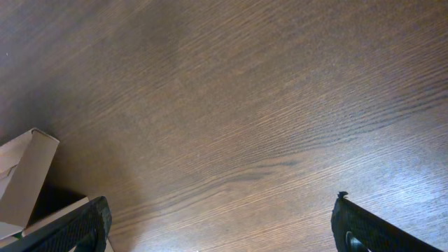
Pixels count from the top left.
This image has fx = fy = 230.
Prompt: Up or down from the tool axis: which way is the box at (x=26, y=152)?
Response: down

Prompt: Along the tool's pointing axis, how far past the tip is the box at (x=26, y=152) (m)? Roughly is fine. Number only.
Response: 0.19

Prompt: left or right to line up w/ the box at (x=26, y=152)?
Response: left

